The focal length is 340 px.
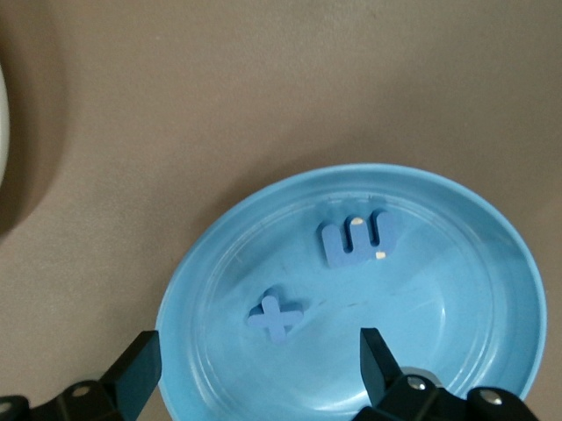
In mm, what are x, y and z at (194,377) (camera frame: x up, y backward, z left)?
(-90, -184, 48)

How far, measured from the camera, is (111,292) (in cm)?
18.3

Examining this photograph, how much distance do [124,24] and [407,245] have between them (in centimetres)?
17.2

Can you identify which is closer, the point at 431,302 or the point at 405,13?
the point at 405,13

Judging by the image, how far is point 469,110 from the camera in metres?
0.167

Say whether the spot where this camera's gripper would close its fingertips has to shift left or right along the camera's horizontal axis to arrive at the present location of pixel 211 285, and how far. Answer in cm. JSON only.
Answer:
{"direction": "left", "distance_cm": 2.6}

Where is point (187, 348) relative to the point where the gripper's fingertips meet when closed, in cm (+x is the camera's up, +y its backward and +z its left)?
(-1.3, -1.5, 4.0)

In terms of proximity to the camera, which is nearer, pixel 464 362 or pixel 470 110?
pixel 470 110

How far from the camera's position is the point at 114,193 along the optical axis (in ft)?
0.557

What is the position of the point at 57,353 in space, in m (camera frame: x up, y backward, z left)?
(-0.081, -0.191, 0.128)

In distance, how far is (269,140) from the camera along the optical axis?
167mm

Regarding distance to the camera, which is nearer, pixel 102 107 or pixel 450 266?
pixel 102 107

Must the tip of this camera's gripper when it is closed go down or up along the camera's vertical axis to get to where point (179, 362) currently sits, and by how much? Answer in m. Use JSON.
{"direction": "down", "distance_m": 0.019}

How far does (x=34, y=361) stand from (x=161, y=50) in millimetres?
185

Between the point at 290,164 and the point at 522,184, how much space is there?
4.88 inches

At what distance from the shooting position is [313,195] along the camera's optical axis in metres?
0.165

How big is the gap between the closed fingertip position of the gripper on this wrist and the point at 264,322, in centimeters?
1.6

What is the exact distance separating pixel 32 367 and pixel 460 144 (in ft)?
0.870

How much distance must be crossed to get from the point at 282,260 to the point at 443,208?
85 mm

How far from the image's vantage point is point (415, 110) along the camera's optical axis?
0.166m

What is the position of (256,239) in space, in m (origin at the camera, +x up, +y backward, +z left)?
(-0.014, -0.172, 0.013)

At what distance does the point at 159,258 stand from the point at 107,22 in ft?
0.374

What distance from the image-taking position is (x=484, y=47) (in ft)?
0.525

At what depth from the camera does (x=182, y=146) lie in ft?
0.543

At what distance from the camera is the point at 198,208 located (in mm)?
174
